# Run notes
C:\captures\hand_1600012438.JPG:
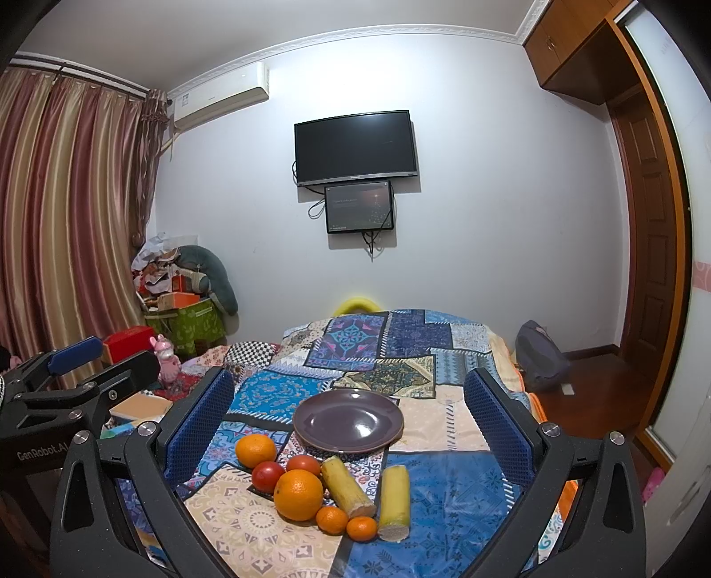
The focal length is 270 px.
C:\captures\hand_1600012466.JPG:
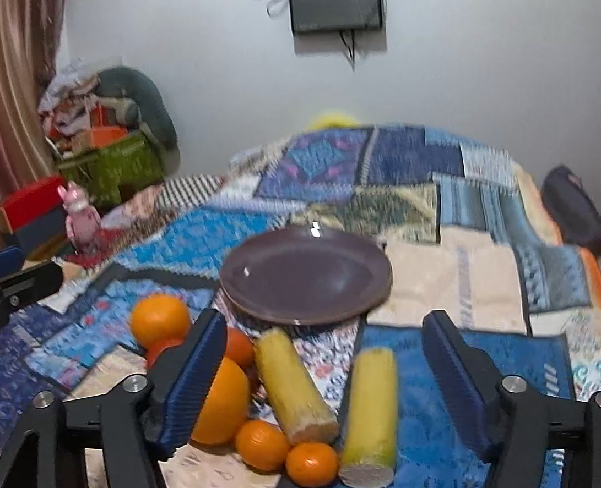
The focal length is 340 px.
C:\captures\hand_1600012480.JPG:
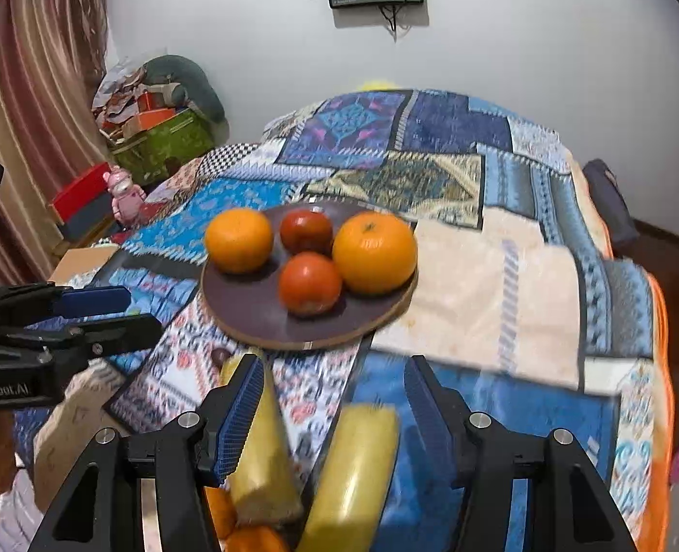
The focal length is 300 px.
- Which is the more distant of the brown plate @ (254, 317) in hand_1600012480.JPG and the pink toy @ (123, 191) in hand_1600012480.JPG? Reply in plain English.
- Of the brown plate @ (254, 317) in hand_1600012480.JPG and the pink toy @ (123, 191) in hand_1600012480.JPG, the one sitting further away is the pink toy.
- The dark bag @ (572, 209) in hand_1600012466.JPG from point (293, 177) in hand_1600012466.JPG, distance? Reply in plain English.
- The segment joining the dark bag @ (572, 209) in hand_1600012466.JPG and point (293, 177) in hand_1600012466.JPG has a length of 1.31 m.
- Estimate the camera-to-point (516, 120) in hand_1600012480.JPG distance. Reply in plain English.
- Seen from the camera, point (516, 120) in hand_1600012480.JPG lies at a depth of 0.47 m.
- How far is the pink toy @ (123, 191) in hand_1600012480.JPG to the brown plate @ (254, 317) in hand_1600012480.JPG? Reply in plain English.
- The distance separating the pink toy @ (123, 191) in hand_1600012480.JPG and the brown plate @ (254, 317) in hand_1600012480.JPG is roughly 0.92 m.
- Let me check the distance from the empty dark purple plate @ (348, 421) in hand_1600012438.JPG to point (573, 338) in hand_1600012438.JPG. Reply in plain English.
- Taking depth into account, the empty dark purple plate @ (348, 421) in hand_1600012438.JPG and point (573, 338) in hand_1600012438.JPG are 1.98 m apart.
